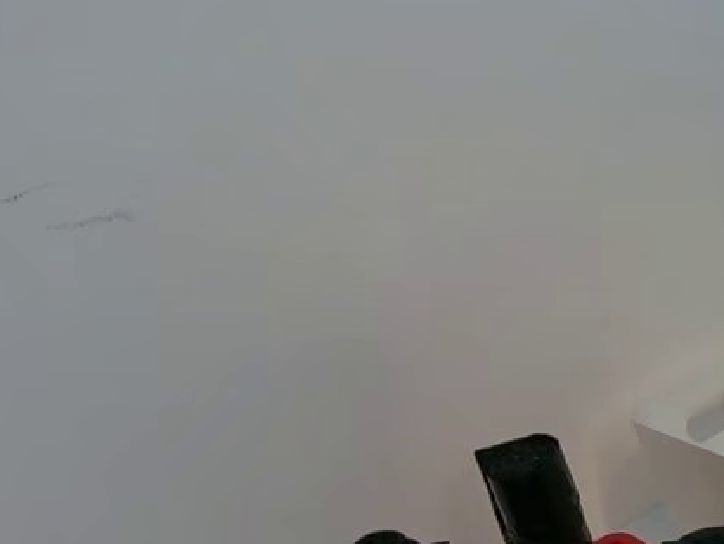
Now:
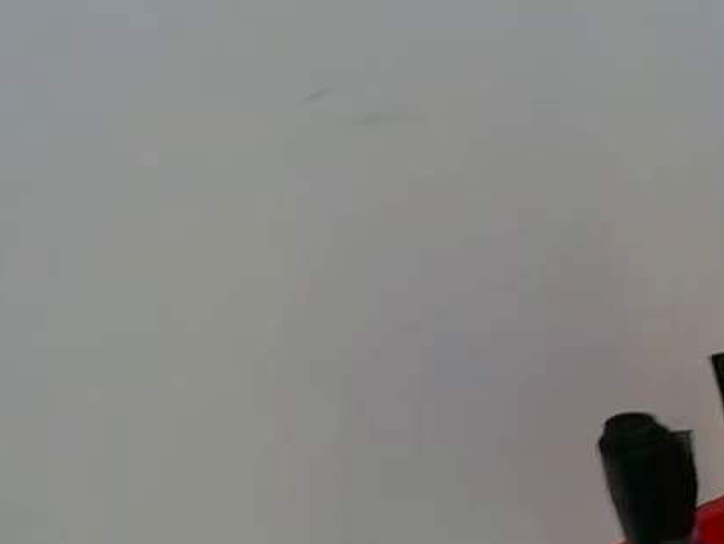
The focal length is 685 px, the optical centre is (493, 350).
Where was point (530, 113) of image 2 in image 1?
[271, 211]
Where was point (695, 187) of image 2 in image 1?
[457, 275]
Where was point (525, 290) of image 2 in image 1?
[283, 395]
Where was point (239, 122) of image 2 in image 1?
out of view
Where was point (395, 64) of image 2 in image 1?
[107, 166]
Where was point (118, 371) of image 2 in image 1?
out of view
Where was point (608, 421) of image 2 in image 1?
[358, 543]
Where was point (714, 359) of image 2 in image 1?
[477, 455]
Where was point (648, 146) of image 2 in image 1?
[404, 237]
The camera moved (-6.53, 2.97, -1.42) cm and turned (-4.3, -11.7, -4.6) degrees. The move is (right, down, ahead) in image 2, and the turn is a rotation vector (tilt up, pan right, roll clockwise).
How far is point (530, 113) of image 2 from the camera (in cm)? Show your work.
Same point in image 1: (271, 211)
Lens distortion: small
Without the rotation = (271, 211) rotated by (4.3, 11.7, 4.6) degrees = (429, 152)
Parallax in x = 429 - 530 = -101 px
Pixels from centre = 429 - 493 = -64 px
Depth = (focal length * move right - pixels from centre * move ahead) / parallax = (685 * (-6.53) - (-64) * (-1.42)) / (-101) = (-4473.05 - 90.88) / (-101) = -4563.93 / (-101) = 45.2 cm
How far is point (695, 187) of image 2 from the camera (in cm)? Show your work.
Same point in image 1: (457, 275)
Lens distortion: small
Without the rotation = (457, 275) rotated by (4.3, 11.7, 4.6) degrees = (606, 224)
Parallax in x = 606 - 695 = -89 px
Pixels from centre = 606 - 493 = 113 px
Depth = (focal length * move right - pixels from centre * move ahead) / parallax = (685 * (-6.53) - 113 * (-1.42)) / (-89) = (-4473.05 - (-160.46)) / (-89) = -4312.59 / (-89) = 48.5 cm
